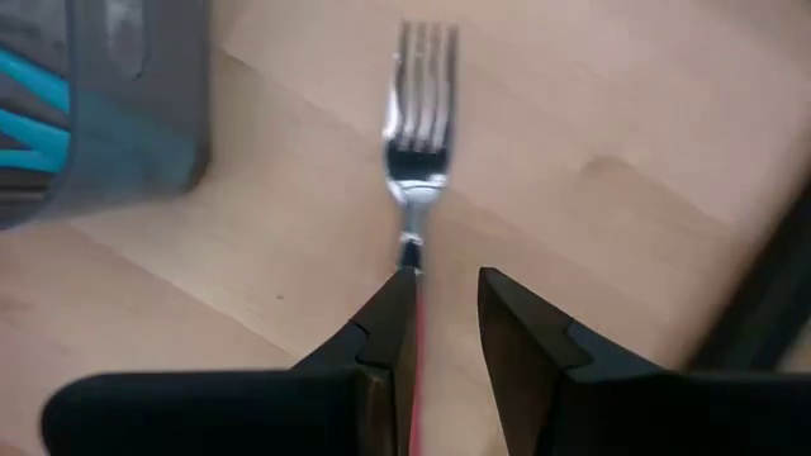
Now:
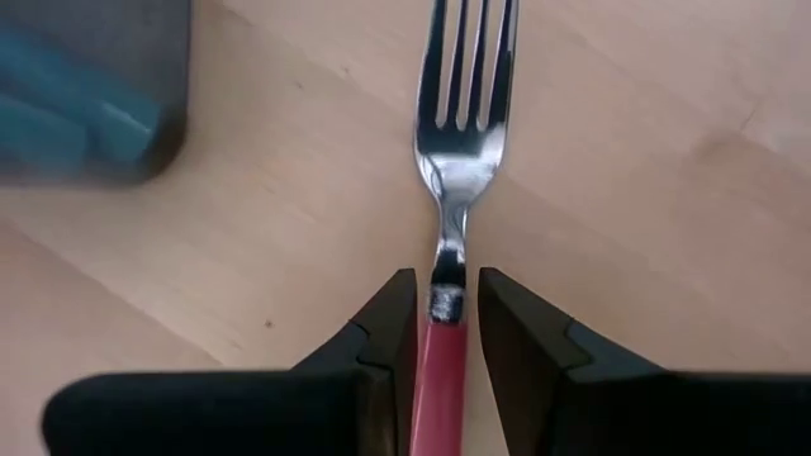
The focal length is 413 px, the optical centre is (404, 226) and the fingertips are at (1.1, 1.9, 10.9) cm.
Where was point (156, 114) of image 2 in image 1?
[192, 148]
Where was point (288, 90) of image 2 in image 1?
[287, 124]
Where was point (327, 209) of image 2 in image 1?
[318, 214]
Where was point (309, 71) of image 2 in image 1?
[303, 109]
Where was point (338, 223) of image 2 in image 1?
[327, 224]
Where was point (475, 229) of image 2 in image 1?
[428, 227]
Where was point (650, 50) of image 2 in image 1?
[548, 92]
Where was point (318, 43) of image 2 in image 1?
[309, 86]
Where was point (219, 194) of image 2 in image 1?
[236, 205]
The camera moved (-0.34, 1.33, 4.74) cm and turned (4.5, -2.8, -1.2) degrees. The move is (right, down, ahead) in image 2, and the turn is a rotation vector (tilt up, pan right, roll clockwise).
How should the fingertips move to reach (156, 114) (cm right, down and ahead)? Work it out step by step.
Match in image 1: (192, 148)
Lens distortion: small
With the camera's turn undone = (192, 148) rotated by (-4.5, 2.8, 1.2) degrees = (220, 179)
Parallax in y = 179 - 114 = 65 px
Pixels from centre = 179 - 226 = -47 px
Depth = (focal length * move down - pixels from centre * move ahead) / parallax = (413 * 1.33 - (-47) * 4.74) / 65 = (549.29 - (-222.78)) / 65 = 772.07 / 65 = 11.9 cm
Right of the camera = (x - centre x) * depth / focal length = (156 - 404) * 11.9 / 413 = -7.1 cm
Down from the camera = (y - centre y) * depth / focal length = (114 - 226) * 11.9 / 413 = -3.2 cm
Offset = (right, down, depth) - fingertips = (-7.1, -3.2, 11.9) - (1.1, 1.9, 10.9) = (-8.2, -5.1, 1.0) cm
Between the fingers? no
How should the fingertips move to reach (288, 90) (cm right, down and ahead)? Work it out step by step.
Match in image 1: (287, 124)
Lens distortion: small
With the camera's turn undone = (287, 124) rotated by (-4.5, 2.8, 1.2) degrees = (312, 157)
Parallax in y = 157 - 90 = 67 px
Pixels from centre = 157 - 226 = -69 px
Depth = (focal length * move down - pixels from centre * move ahead) / parallax = (413 * 1.33 - (-69) * 4.74) / 67 = (549.29 - (-327.06)) / 67 = 876.35 / 67 = 13.1 cm
Right of the camera = (x - centre x) * depth / focal length = (288 - 404) * 13.1 / 413 = -3.7 cm
Down from the camera = (y - centre y) * depth / focal length = (90 - 226) * 13.1 / 413 = -4.3 cm
Offset = (right, down, depth) - fingertips = (-3.7, -4.3, 13.1) - (1.1, 1.9, 10.9) = (-4.8, -6.2, 2.2) cm
Between the fingers? no
